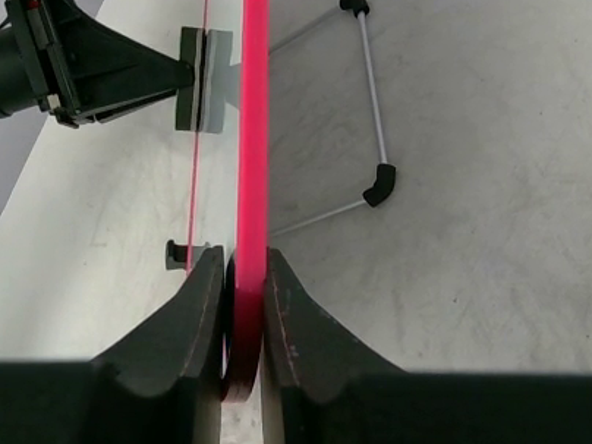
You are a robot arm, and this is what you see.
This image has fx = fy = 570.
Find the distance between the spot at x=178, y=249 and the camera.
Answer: 43.0 centimetres
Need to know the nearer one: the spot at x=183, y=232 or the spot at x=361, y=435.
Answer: the spot at x=361, y=435
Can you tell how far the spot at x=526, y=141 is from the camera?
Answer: 28.6 centimetres
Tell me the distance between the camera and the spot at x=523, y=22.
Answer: 30.4 centimetres
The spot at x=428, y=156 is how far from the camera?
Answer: 32.0 centimetres
